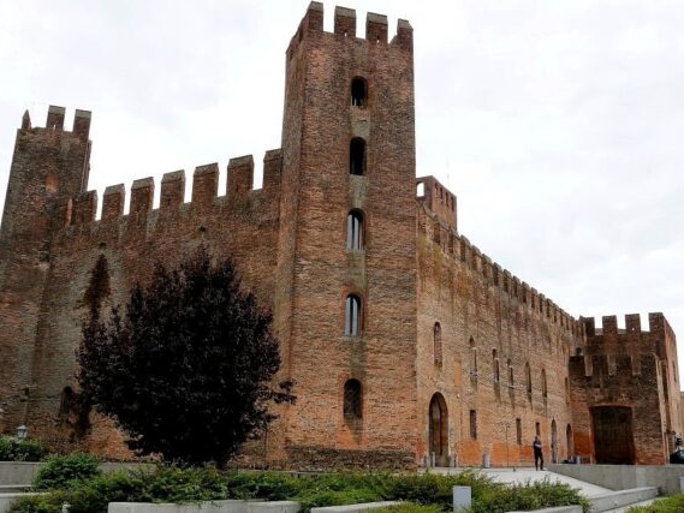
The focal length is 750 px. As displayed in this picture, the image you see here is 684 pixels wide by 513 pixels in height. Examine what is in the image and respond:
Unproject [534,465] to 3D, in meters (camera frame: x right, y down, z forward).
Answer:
(8.45, 9.19, 33.24)

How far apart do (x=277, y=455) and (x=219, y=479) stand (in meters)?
8.22

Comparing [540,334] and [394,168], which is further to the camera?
[540,334]

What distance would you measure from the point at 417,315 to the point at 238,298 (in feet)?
27.3

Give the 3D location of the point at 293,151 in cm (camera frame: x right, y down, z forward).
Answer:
(-146, -318, 2290)

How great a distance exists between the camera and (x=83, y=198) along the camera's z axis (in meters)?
28.8

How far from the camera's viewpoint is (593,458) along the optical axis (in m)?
41.5

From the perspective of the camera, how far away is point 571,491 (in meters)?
12.6

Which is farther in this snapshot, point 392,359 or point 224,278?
point 392,359

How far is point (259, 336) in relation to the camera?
622 inches

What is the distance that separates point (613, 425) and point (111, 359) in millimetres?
34089

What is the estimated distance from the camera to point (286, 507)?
1096 centimetres

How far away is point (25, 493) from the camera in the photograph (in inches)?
502

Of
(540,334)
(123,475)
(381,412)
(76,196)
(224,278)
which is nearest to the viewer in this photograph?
(123,475)

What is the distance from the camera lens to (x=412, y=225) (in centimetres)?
2259

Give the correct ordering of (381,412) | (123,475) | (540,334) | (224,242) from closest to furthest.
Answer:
(123,475) < (381,412) < (224,242) < (540,334)

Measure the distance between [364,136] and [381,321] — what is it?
5.76 meters

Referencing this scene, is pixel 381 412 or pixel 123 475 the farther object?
pixel 381 412

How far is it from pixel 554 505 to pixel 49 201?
23.2 metres

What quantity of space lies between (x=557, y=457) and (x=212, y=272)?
27.6 metres

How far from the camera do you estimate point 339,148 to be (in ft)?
74.2

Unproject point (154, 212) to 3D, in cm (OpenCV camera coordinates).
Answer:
(-663, -157, 2652)

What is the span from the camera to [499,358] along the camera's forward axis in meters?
32.2
